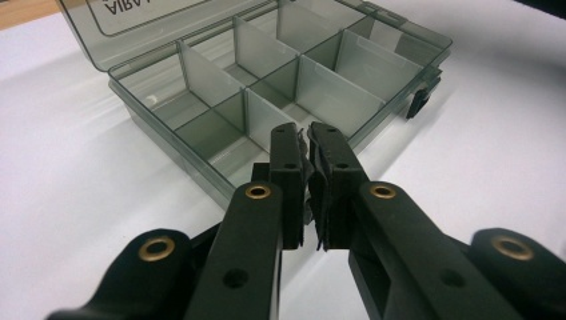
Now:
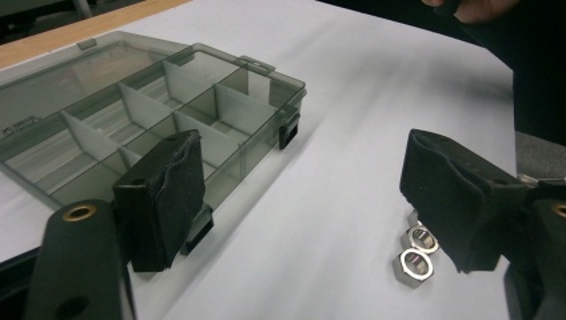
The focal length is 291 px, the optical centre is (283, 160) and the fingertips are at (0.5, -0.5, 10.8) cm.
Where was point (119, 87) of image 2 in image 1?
[236, 19]
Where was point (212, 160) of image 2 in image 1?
[338, 122]
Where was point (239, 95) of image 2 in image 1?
[374, 46]
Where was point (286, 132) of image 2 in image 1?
[424, 98]
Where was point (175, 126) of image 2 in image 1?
[296, 72]
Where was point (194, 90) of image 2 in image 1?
[311, 34]
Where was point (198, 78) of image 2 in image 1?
[318, 19]
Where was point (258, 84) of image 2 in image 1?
[382, 37]
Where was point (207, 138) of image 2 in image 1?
[338, 92]
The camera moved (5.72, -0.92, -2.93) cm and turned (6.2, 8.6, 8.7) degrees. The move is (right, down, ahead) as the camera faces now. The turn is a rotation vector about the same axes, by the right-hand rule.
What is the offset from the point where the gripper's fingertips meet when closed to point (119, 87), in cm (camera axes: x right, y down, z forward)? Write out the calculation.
Match in image 1: (236, 19)
Lens distortion: small
Without the rotation = (236, 19) rotated by (-6.2, -8.6, -8.7) degrees = (174, 63)
Disparity in x = 174 - 119 = 55 px
Pixels from centre = 174 - 283 = -109 px
Depth = (focal length * move right - pixels from centre * move ahead) / disparity = (291 * 5.72 - (-109) * (-2.93)) / 55 = (1664.52 - 319.37) / 55 = 1345.15 / 55 = 24.5 cm
Right of the camera ~ -14.0 cm
Down from the camera ~ -6.2 cm
From the fingertips = (right, down, depth) - fingertips = (-14.0, -6.2, 24.5) - (0.5, -0.5, 10.8) = (-14.5, -5.7, 13.7) cm
Would closing now pinch that exact spot? no
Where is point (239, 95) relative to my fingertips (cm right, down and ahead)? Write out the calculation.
Match in image 1: (374, 46)
Lens distortion: small
Without the rotation = (374, 46) rotated by (-6.2, -8.6, -8.7) degrees = (311, 75)
Disparity in x = 311 - 239 = 72 px
Pixels from centre = 311 - 283 = 28 px
Depth = (focal length * move right - pixels from centre * move ahead) / disparity = (291 * 5.72 - 28 * (-2.93)) / 72 = (1664.52 - (-82.04)) / 72 = 1746.56 / 72 = 24.3 cm
Right of the camera = (x - centre x) * depth / focal length = (239 - 283) * 24.3 / 291 = -3.7 cm
Down from the camera = (y - centre y) * depth / focal length = (95 - 160) * 24.3 / 291 = -5.4 cm
From the fingertips = (right, down, depth) - fingertips = (-3.7, -5.4, 24.3) - (0.5, -0.5, 10.8) = (-4.2, -4.9, 13.5) cm
Would closing now pinch that exact spot? no
